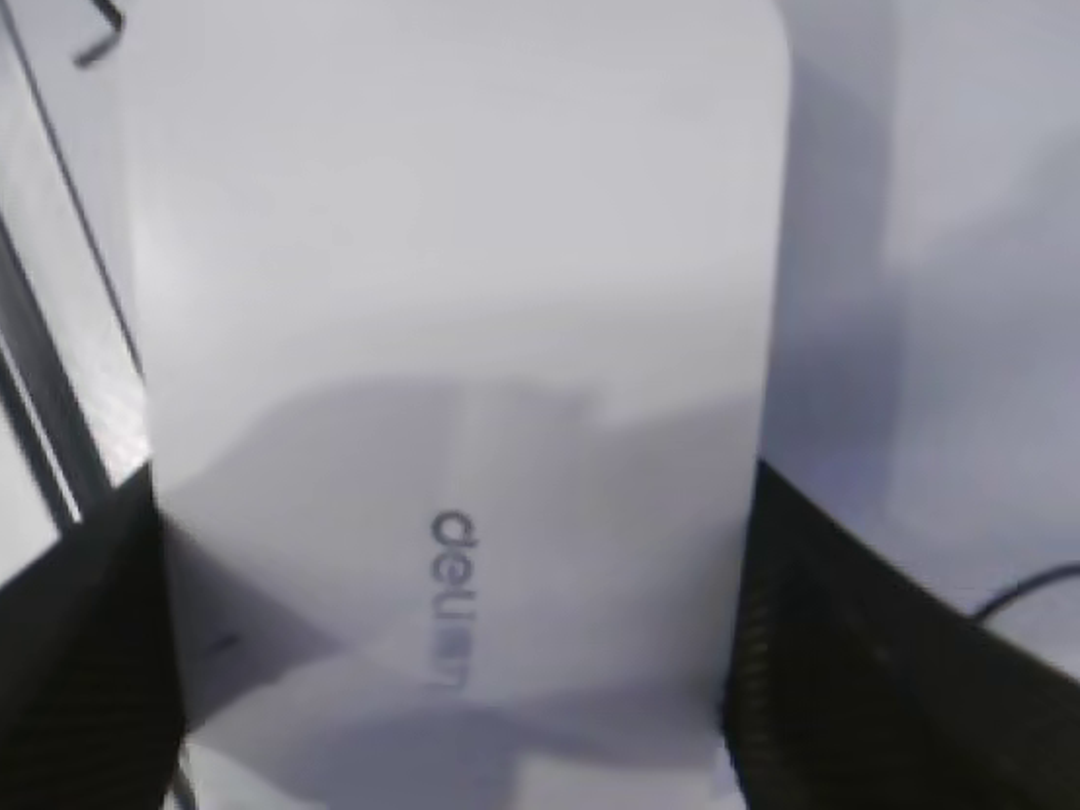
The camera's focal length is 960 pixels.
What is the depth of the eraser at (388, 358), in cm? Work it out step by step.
Actual span ~ 6.0 cm
Edges: (145, 358), (766, 358)
Span in the image = 766 - 145 = 621 px
Distance = focal length * actual span / span in the image = 960 * 6.0 / 621 = 9.3 cm
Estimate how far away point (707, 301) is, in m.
0.090
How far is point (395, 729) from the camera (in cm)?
10.4
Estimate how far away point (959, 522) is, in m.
0.138
